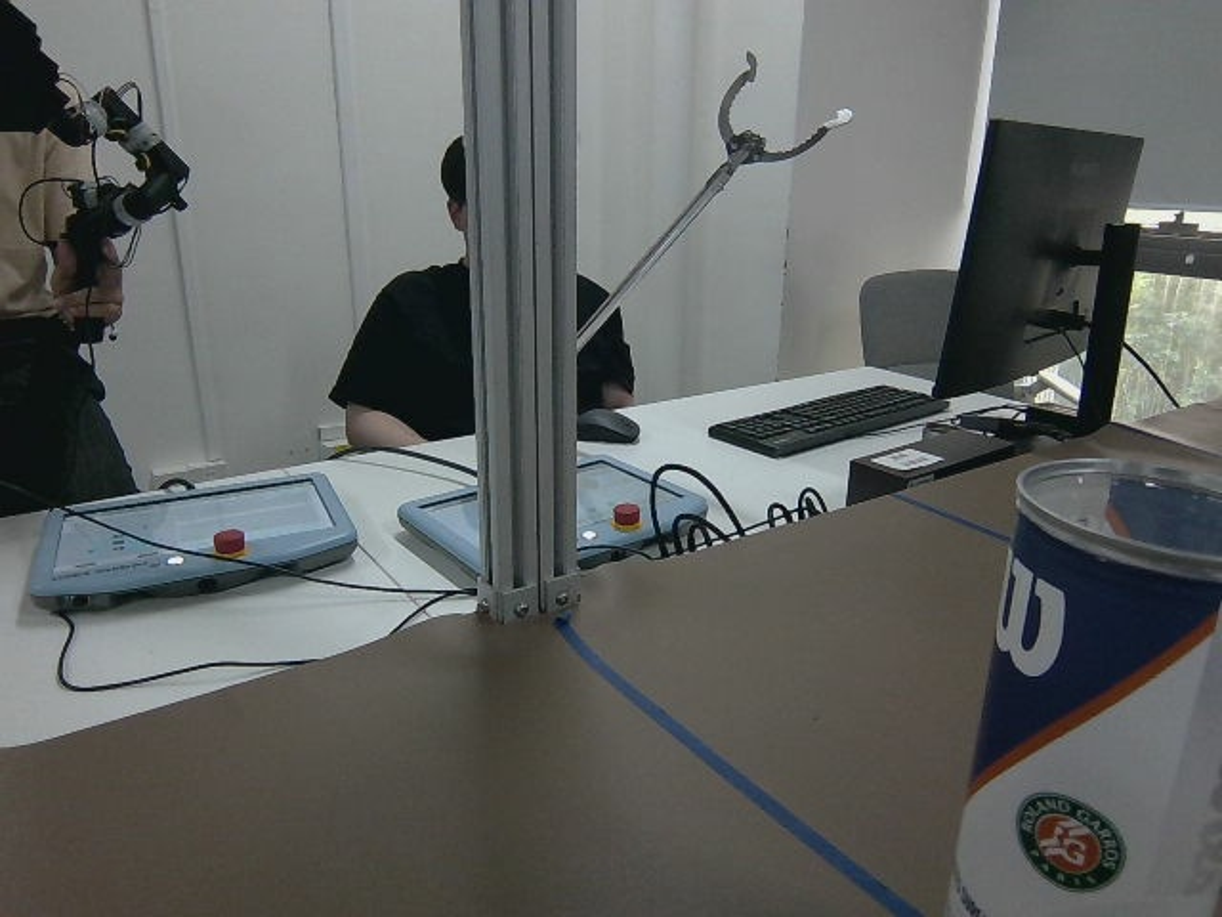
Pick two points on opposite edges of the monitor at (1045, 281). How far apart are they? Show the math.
Physical size ~ 30.7 cm
Edge pixels: (1027, 375), (1076, 131)
Size in pixels = sqrt((1076 - 1027)**2 + (375 - 131)**2) = 249 px
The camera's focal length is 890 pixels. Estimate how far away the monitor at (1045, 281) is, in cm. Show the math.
Distance from the camera = focal length * physical size / size in pixels = 890 * 30.7 / 249 = 109.7 cm
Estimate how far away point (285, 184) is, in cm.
226.9
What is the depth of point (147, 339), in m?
2.183
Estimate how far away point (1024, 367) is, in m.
1.175
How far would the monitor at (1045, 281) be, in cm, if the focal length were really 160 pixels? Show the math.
Distance from the camera = focal length * physical size / size in pixels = 160 * 30.7 / 249 = 19.7 cm
